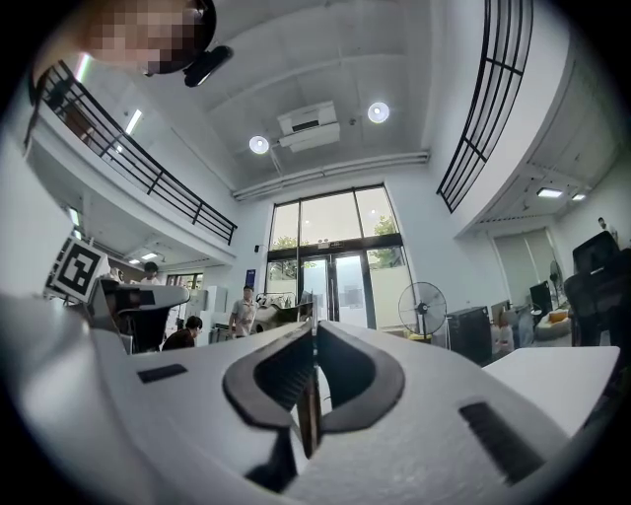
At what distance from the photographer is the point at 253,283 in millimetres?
3721

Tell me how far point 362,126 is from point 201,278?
7.692 m

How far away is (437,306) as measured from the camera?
2.012 meters

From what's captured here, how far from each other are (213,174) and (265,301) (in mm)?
4331

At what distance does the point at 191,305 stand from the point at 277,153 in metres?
5.606

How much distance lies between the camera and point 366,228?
380.1 centimetres

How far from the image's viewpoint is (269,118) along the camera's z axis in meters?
3.431

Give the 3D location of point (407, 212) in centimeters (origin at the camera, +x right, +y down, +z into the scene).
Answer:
(225.1, -88.6, 330.1)

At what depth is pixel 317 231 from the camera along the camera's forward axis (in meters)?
4.216

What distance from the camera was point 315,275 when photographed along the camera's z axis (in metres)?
3.735

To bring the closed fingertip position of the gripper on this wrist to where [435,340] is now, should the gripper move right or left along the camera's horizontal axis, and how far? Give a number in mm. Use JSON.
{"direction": "right", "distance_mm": 2125}

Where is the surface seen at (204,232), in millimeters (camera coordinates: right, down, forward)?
(-2912, -409, 3273)

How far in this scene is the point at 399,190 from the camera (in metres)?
3.590

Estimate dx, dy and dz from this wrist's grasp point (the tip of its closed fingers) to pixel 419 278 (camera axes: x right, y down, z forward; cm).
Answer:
(213.9, 58.5, 259.0)

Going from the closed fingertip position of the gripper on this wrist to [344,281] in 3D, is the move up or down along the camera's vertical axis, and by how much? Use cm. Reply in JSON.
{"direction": "down", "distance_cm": 75.1}

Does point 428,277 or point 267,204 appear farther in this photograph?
point 267,204

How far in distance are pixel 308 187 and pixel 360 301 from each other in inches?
142.10

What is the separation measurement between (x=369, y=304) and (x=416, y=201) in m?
2.844

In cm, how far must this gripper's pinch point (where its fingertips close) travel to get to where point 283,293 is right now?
370.9

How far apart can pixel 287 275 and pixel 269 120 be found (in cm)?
460.7

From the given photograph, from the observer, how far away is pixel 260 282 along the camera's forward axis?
12.302ft

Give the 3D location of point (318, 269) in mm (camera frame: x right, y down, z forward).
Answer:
(43, 558, 3773)

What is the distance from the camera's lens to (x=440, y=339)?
1.922 meters

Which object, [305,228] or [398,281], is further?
[305,228]

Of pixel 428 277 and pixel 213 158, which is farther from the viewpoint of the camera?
pixel 213 158
